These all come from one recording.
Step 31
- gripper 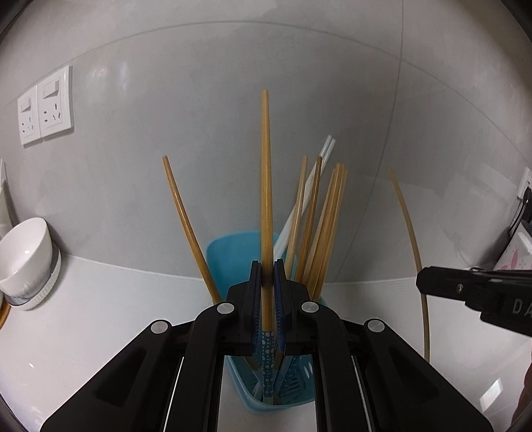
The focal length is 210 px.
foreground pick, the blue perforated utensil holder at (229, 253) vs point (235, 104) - Point (235, 104)
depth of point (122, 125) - 181 millimetres
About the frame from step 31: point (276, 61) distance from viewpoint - 159 millimetres
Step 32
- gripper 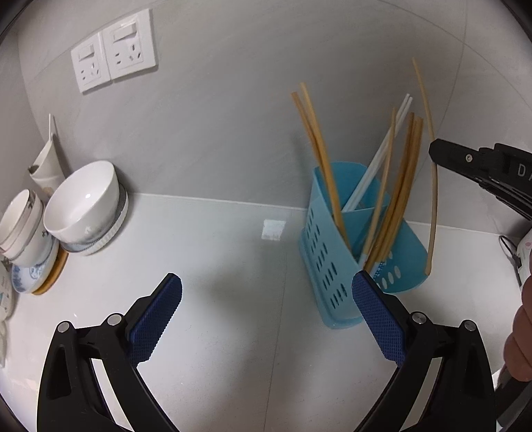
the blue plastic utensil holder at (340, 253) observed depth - 178 millimetres
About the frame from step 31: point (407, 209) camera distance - 253 millimetres
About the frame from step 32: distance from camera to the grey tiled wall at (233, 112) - 247 millimetres
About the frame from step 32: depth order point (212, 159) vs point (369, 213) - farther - Point (212, 159)
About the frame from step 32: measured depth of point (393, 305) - 73 millimetres
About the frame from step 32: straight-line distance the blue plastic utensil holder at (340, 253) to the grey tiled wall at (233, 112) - 210 millimetres
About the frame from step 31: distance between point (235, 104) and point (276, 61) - 59 millimetres
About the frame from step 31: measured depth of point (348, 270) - 313 millimetres
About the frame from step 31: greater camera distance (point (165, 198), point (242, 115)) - Point (165, 198)
